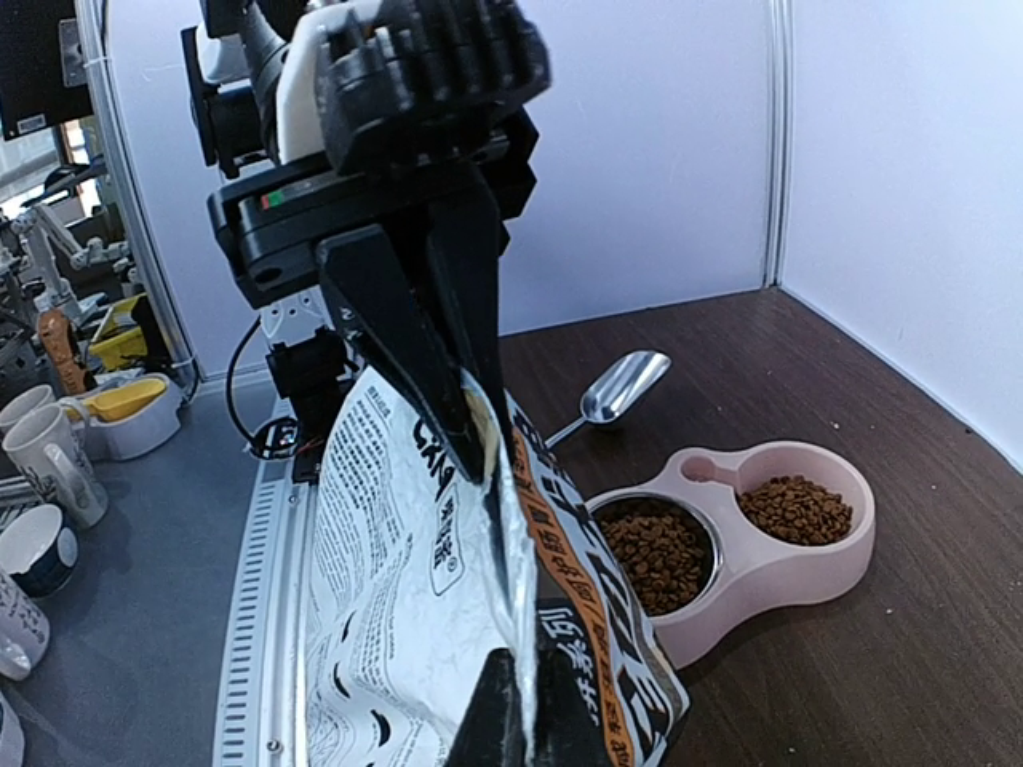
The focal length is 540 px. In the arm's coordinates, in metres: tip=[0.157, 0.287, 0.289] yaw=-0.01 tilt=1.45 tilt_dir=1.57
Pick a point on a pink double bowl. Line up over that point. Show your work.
Pink double bowl: at (761, 574)
Spot straight below the gripper: (528, 670)
Gap right in the picture ≈ 0.160 m
Gap up in the picture ≈ 0.184 m
Picture right, in the arm's axes = (cos(yaw), sin(yaw)) = (cos(-0.01), sin(-0.01)) = (1.000, -0.010)
Picture up, in the arm's axes = (-sin(yaw), cos(yaw)) = (0.010, 1.000)
Move = gap right × picture right + gap up × picture up = 0.160 × (1.000, -0.010) + 0.184 × (0.010, 1.000) = (0.162, 0.182) m
Goal = tip + move = (0.157, 0.287) + (0.162, 0.182) = (0.319, 0.469) m
Length of the move = √(0.162² + 0.182²) = 0.244 m
Lined up before moving (within 0.02 m)? 0.244 ≥ 0.02, so no
